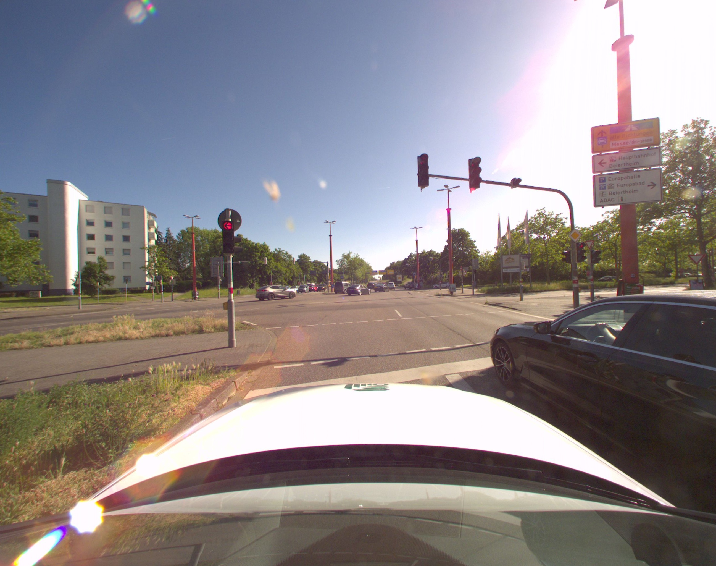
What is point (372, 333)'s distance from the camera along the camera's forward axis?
27.2 ft

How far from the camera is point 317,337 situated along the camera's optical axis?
7898 millimetres

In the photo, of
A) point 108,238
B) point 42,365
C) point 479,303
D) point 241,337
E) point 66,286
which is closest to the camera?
point 42,365

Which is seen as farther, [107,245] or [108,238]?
[108,238]

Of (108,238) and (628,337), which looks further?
(108,238)

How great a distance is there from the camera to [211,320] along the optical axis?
32.4 ft

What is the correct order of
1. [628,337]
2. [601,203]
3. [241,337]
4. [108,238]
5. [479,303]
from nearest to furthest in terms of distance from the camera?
[628,337]
[241,337]
[601,203]
[479,303]
[108,238]

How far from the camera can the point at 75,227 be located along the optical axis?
165ft

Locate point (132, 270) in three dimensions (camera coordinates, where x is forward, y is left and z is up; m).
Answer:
(55.89, 48.17, 2.14)

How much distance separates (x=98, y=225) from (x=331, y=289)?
48892 millimetres

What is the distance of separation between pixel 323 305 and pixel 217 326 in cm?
948

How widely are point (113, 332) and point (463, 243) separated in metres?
65.2

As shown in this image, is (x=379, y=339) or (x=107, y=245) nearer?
(x=379, y=339)

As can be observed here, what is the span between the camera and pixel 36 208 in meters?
49.2

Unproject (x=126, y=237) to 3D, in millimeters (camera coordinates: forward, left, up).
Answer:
(58250, 51465, 9363)

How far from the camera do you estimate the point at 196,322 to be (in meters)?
9.51

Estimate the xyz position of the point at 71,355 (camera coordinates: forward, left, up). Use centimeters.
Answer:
(650, 707, -178)

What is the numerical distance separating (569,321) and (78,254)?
74780 millimetres

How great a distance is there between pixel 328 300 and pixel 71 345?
17406mm

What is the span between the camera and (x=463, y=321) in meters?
10.7

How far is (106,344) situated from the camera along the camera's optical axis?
7.84 meters

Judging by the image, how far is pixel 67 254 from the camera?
48187 mm

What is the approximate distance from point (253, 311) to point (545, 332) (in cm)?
1544
